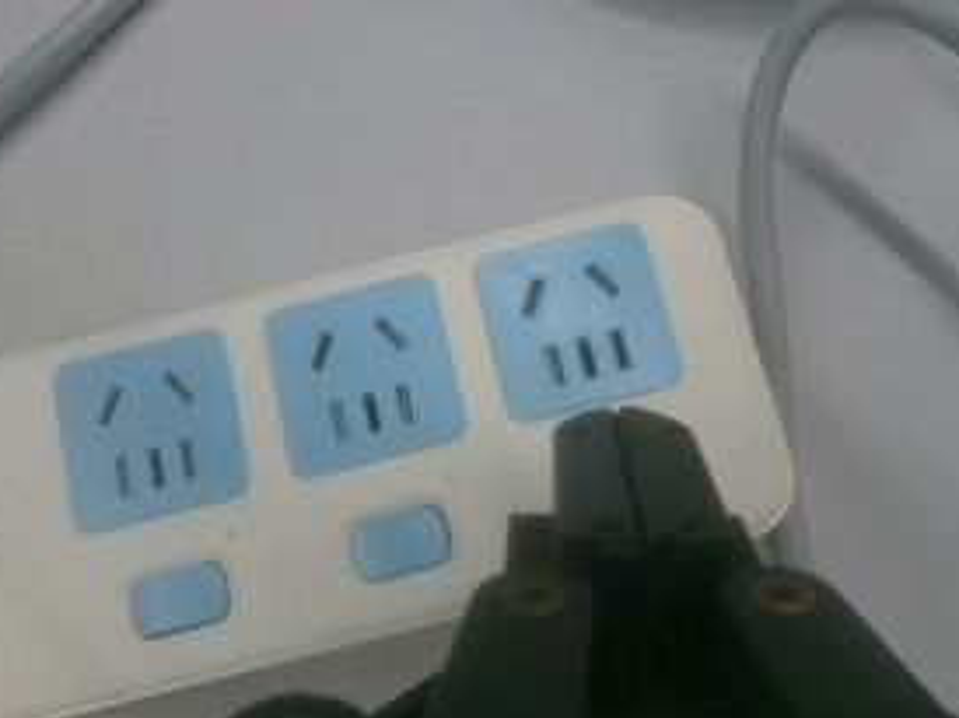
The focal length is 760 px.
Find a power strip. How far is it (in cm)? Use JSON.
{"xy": [211, 488], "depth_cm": 14.3}
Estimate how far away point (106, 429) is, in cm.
14.5
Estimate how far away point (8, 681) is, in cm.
13.7
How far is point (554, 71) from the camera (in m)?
0.190
